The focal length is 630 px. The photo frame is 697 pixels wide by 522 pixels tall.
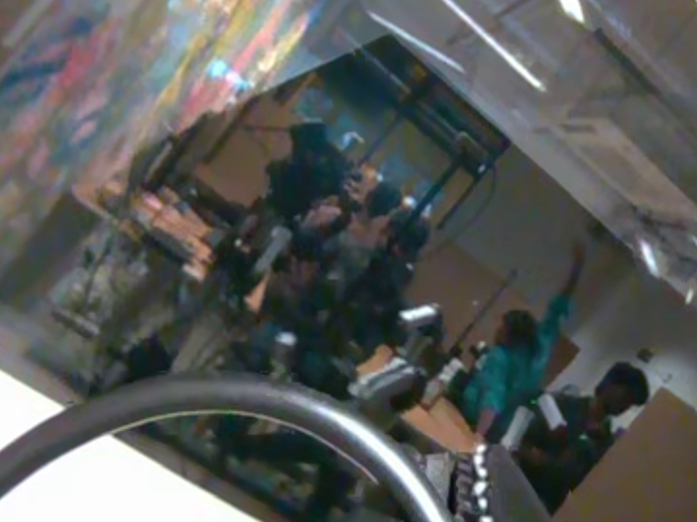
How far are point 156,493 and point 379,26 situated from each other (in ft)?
8.718

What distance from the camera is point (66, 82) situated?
1745mm

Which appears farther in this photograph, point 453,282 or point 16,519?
point 453,282

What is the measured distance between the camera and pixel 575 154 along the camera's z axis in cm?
310.3

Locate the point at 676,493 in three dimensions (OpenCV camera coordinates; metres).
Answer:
(0.736, 0.528, 1.322)

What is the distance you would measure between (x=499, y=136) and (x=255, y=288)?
4.482 feet

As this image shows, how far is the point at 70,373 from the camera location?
2.427 meters

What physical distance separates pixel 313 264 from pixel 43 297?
3.198 ft

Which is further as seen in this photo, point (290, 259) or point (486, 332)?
point (486, 332)

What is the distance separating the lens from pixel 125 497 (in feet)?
1.897

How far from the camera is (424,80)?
115.41 inches

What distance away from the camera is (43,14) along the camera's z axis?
54.15 inches

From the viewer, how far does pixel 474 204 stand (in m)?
2.934

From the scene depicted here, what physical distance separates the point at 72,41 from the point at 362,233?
4.694ft

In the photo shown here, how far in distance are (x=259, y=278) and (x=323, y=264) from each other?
267mm

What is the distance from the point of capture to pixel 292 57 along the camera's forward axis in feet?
9.191

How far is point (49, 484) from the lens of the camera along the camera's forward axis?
1.876ft

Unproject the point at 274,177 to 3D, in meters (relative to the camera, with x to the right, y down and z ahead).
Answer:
(-0.293, -0.346, 2.695)

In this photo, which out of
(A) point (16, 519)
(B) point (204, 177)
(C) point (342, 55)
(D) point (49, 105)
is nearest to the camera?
(A) point (16, 519)

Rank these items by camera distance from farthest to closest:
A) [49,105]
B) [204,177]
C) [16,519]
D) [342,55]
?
[342,55], [204,177], [49,105], [16,519]

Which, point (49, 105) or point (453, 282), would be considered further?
point (453, 282)

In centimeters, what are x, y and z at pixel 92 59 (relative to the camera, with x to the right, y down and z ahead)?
(-66.1, -53.0, 176.9)

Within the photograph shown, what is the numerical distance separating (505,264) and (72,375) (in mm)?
1839
